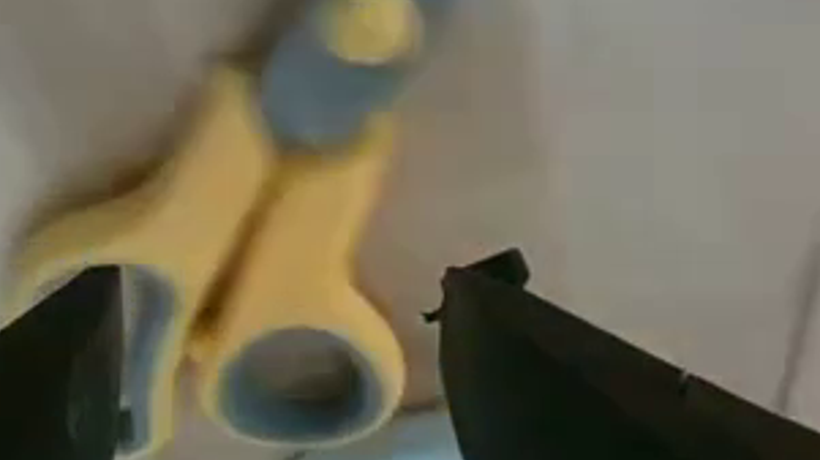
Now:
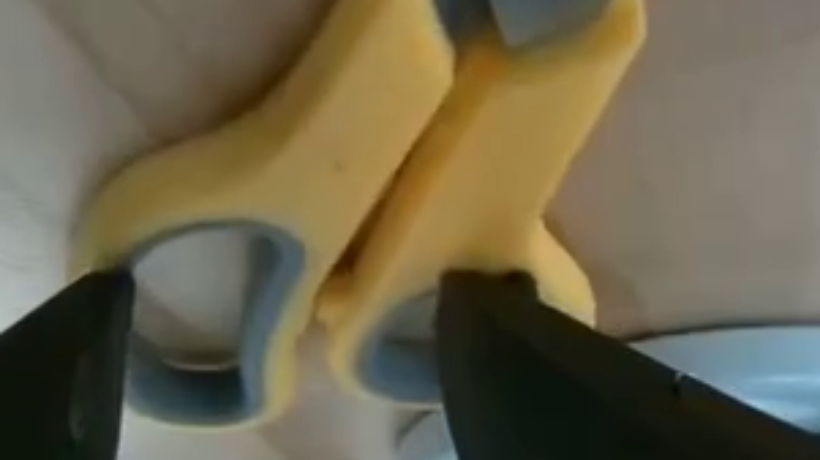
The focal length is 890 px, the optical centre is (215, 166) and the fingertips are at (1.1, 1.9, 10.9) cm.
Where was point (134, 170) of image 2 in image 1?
[58, 220]
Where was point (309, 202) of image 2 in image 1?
[177, 256]
